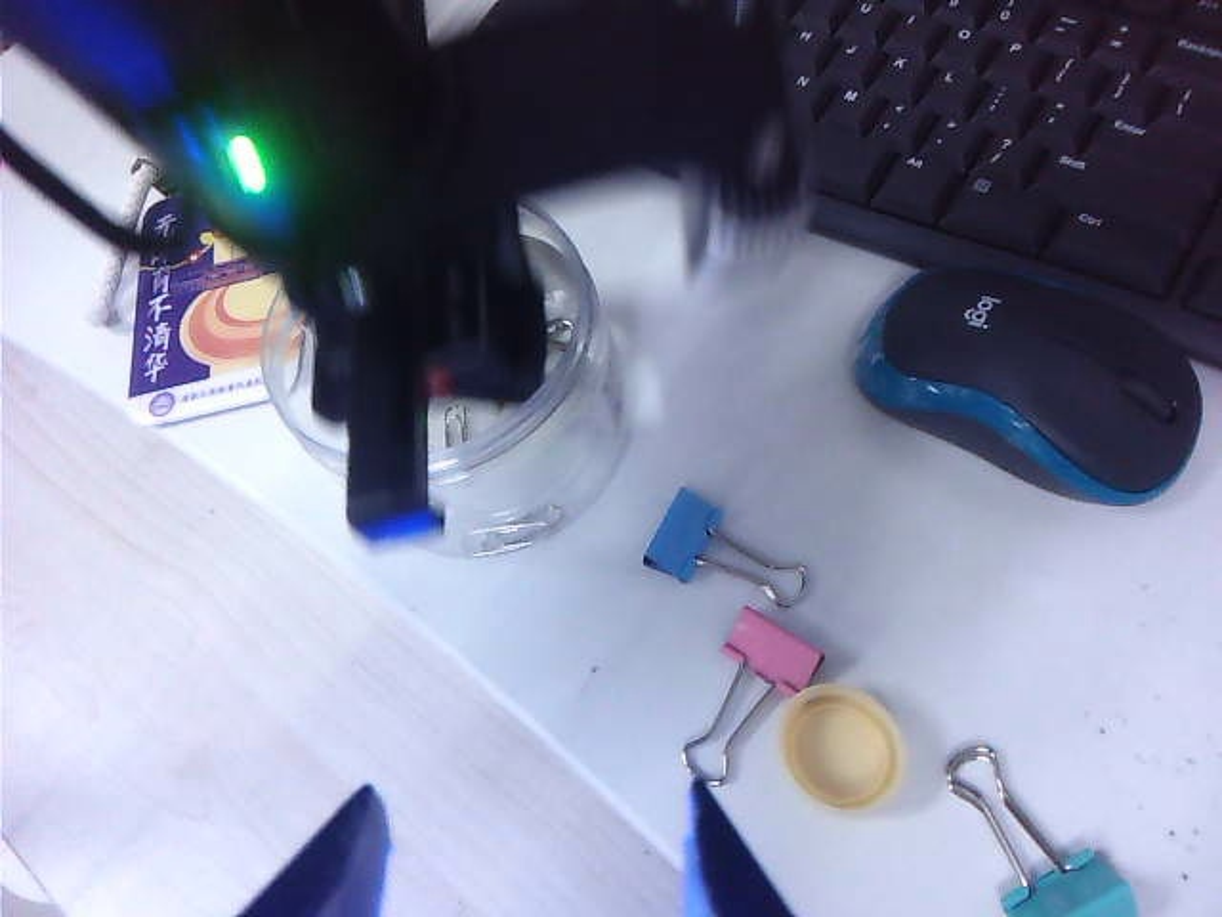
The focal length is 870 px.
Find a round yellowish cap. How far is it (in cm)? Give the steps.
Position in the image: (841, 747)
Edges: (794, 779), (888, 716)
Span in pixels = √((888 − 794)² + (779 − 716)²) = 113 px
Real span ≈ 3.0 cm
Distance from the camera = focal length × real span / span in pixels = 870 × 3.0 / 113 = 23.1 cm
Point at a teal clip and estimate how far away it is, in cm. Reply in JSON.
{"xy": [1068, 889], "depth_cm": 21.0}
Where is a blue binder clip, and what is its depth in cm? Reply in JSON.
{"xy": [678, 537], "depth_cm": 26.7}
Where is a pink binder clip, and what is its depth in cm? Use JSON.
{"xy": [768, 652], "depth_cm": 24.7}
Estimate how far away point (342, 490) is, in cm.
30.7
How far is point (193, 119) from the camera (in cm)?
14.7
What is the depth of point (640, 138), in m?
0.17
